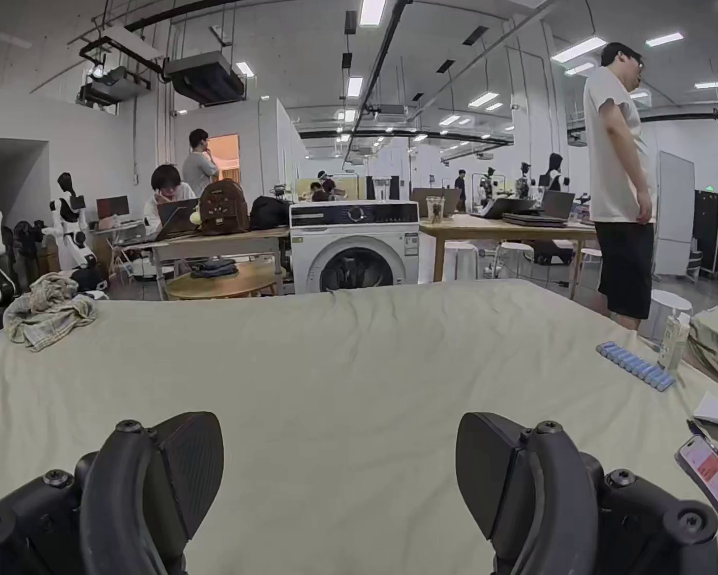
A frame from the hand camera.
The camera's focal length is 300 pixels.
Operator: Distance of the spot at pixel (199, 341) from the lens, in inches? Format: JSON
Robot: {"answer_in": 24.3}
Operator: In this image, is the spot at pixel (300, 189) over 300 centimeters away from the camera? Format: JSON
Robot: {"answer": true}
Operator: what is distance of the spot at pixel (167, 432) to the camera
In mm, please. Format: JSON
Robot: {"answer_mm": 80}
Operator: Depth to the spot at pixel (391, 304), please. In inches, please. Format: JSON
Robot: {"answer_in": 33.0}
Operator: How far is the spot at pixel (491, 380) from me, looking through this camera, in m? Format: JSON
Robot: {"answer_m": 0.469}
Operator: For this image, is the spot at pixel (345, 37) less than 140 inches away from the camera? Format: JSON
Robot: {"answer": false}
